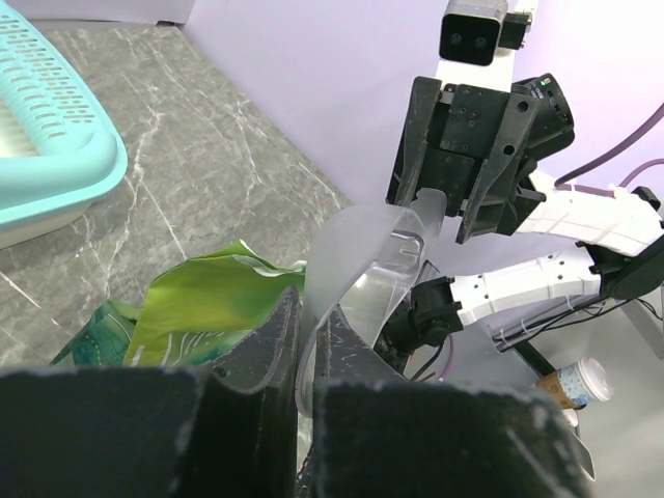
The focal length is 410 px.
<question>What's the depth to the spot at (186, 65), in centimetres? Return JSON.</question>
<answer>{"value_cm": 81}</answer>
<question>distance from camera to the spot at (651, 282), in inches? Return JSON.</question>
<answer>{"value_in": 21}</answer>
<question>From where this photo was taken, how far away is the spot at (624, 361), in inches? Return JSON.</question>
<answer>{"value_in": 38}</answer>
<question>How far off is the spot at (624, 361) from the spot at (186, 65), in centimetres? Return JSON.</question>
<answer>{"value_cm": 119}</answer>
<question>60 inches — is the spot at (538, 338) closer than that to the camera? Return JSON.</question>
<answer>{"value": true}</answer>
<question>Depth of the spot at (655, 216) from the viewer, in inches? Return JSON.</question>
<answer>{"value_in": 19}</answer>
